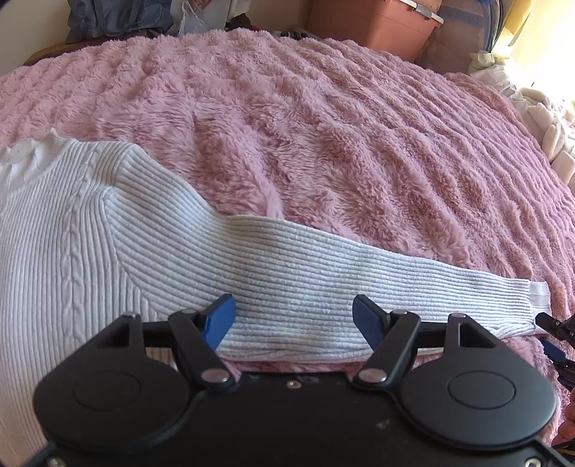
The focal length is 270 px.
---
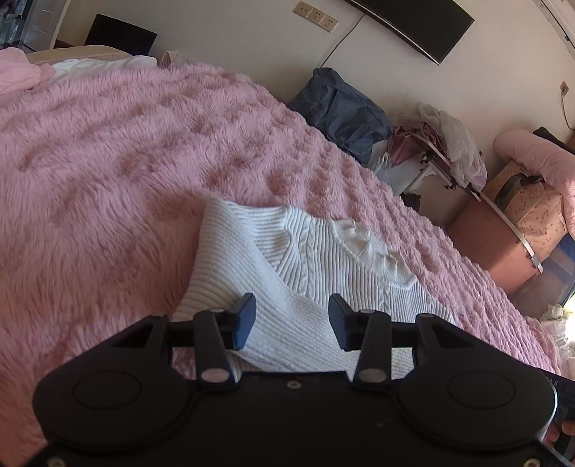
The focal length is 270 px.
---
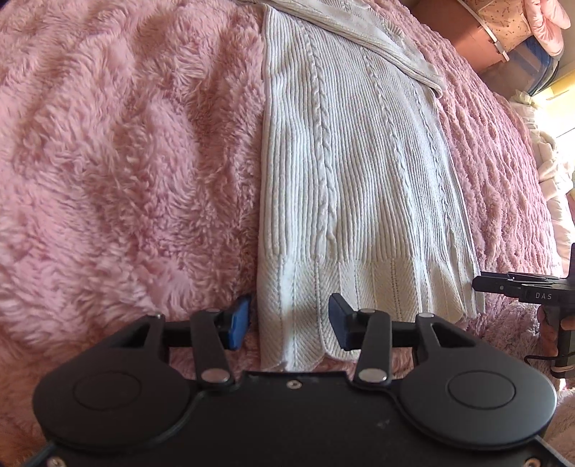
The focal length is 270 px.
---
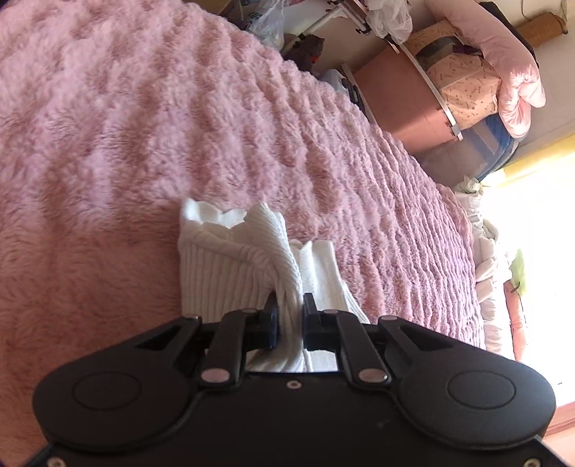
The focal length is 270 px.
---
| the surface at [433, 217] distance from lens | 895 millimeters |
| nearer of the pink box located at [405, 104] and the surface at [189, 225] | the surface at [189, 225] |
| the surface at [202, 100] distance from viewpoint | 293 millimeters |
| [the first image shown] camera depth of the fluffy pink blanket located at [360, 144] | 269 millimeters |
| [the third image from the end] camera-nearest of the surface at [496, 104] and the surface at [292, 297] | the surface at [292, 297] |
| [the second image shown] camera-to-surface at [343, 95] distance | 1204 millimeters |
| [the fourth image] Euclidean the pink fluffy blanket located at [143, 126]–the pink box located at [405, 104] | 1266 millimeters |
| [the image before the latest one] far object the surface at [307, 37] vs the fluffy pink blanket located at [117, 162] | the surface at [307, 37] |
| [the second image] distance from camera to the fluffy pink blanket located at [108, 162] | 190 millimeters |
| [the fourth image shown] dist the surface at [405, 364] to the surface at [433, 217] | 962 millimeters |
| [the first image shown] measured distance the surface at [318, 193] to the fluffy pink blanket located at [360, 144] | 93 millimeters |
